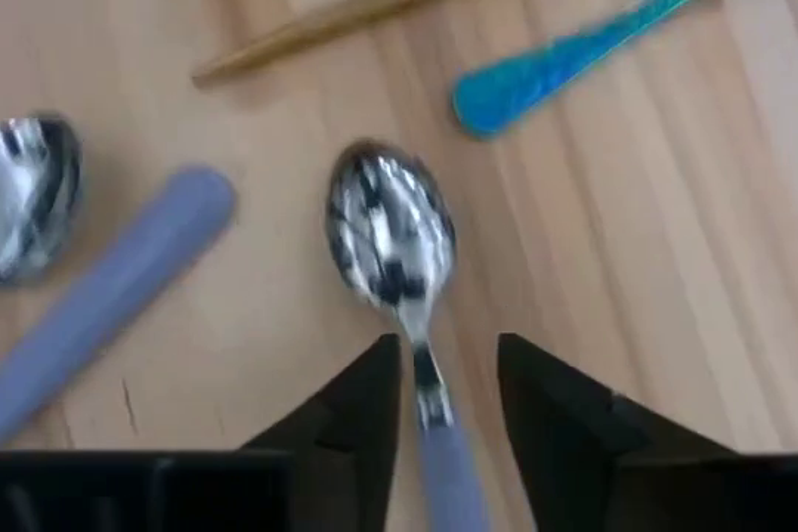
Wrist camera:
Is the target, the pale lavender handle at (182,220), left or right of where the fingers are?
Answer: The pale lavender handle at (182,220)? left.
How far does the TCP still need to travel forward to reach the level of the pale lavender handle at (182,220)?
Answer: Still 3.3 cm.
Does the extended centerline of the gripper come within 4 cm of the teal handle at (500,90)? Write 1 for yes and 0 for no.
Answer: 0
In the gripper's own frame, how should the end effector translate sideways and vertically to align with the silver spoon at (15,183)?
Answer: The alignment correction needed for the silver spoon at (15,183) in the gripper's own frame is 10.7 cm to the left and 3.4 cm up.
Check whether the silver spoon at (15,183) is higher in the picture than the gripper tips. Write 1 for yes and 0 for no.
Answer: 1.
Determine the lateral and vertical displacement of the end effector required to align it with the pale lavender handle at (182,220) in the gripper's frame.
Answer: It's 7.4 cm to the left and 2.1 cm up in the gripper's frame.
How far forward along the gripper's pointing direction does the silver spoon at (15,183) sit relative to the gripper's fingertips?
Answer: 1.9 cm ahead.
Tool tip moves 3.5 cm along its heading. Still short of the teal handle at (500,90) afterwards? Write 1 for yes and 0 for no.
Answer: 1
